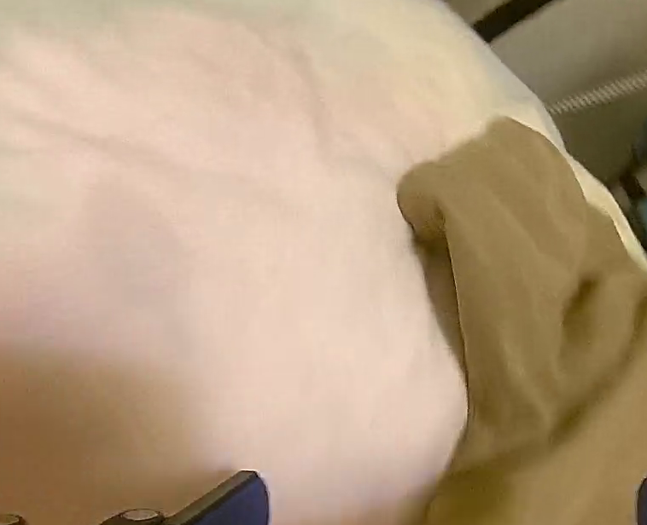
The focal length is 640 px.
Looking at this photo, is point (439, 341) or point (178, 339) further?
point (439, 341)

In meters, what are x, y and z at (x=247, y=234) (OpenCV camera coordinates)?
(-0.028, -0.011, 0.236)

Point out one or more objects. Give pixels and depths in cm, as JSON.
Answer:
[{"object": "tan T-shirt", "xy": [535, 349], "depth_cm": 26.7}]

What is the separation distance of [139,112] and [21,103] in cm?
4.8

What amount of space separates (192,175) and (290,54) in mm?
108

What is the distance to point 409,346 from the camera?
0.25 meters

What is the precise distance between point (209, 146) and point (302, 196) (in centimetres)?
4.4

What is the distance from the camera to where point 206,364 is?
0.20 meters

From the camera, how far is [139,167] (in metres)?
0.22

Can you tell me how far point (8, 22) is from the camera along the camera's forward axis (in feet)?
0.69

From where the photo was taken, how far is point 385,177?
301 millimetres

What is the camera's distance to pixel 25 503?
0.15 meters

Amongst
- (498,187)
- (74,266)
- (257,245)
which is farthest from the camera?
(498,187)

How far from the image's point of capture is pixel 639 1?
1389mm

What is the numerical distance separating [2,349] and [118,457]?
0.04 m

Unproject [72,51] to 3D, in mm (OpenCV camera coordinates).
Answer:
(-101, -83, 225)

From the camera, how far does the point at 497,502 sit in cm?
22.2

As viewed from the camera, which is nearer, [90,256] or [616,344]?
[90,256]
